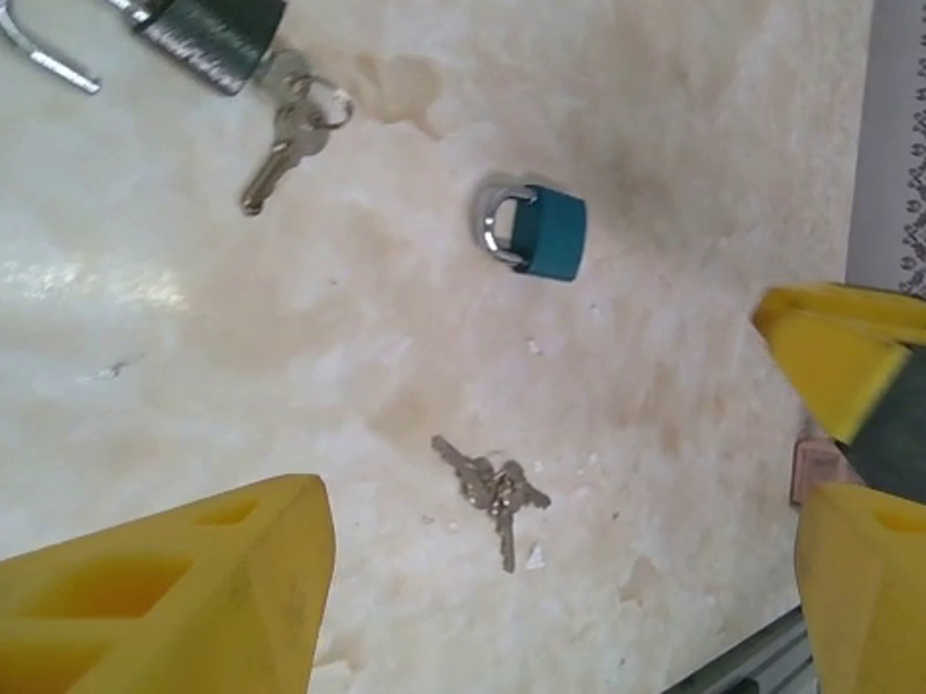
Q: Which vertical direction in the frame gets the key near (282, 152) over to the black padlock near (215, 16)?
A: Up
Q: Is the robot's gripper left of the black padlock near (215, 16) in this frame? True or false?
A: False
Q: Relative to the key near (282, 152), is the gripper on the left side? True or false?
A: False
